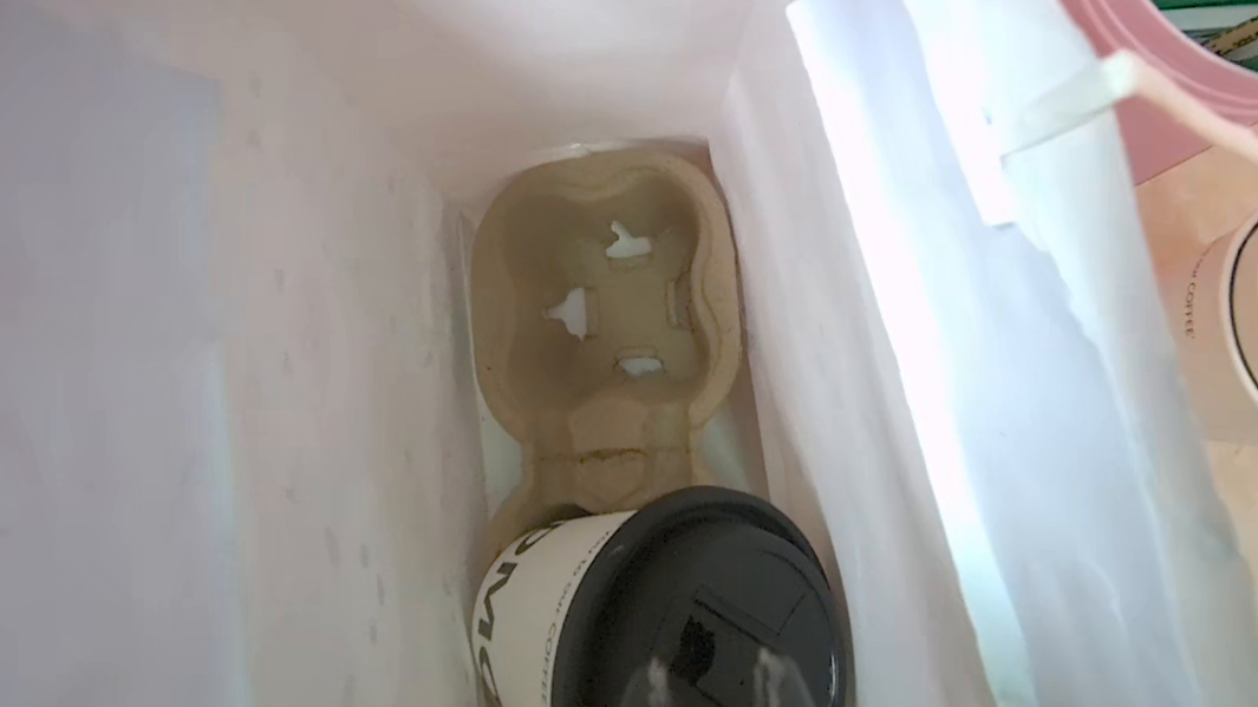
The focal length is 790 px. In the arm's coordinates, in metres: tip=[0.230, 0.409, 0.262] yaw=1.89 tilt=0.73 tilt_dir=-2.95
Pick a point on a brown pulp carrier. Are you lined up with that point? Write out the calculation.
Brown pulp carrier: at (611, 289)
Where the gripper would land if lowered straight down: (633, 539)
Offset right in the picture ~ -0.012 m
Offset up in the picture ~ 0.090 m
Picture right, in the arm's axes = (cos(yaw), sin(yaw)) = (cos(1.89), sin(1.89)) = (-0.314, 0.949)
Picture up, in the arm's axes = (-sin(yaw), cos(yaw)) = (-0.949, -0.314)
Move = offset right * picture right + offset up * picture up = -0.012 * (-0.314, 0.949) + 0.090 * (-0.949, -0.314) = (-0.082, -0.040) m
New position = tip + move = (0.230, 0.409) + (-0.082, -0.040) = (0.148, 0.369) m
Length of the move = sqrt((-0.082)**2 + (-0.040)**2) = 0.091 m
Lined up (within 0.02 m)? 0.091 >= 0.02, so no
